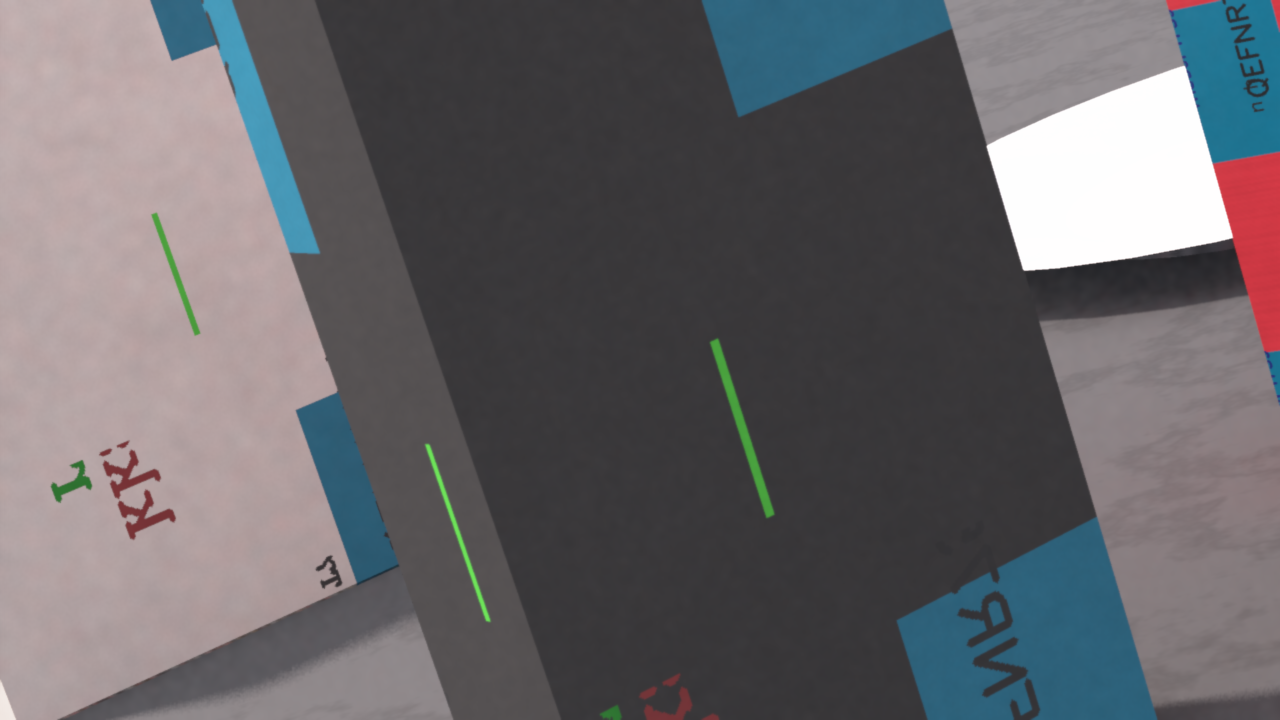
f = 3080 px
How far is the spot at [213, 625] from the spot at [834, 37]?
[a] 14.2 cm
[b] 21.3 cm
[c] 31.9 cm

[c] 31.9 cm

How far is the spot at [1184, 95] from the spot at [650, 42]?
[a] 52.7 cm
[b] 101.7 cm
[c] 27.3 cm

[a] 52.7 cm

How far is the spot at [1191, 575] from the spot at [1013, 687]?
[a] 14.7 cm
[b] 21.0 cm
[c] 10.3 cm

[c] 10.3 cm

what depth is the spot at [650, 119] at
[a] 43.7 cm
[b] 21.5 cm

[a] 43.7 cm

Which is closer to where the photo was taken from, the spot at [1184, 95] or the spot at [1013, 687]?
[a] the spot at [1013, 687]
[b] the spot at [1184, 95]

[a] the spot at [1013, 687]

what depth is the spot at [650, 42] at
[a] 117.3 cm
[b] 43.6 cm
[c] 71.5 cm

[b] 43.6 cm

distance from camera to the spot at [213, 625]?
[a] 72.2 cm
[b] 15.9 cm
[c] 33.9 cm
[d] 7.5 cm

[a] 72.2 cm

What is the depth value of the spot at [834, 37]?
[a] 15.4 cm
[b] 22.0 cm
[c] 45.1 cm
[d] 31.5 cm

[c] 45.1 cm

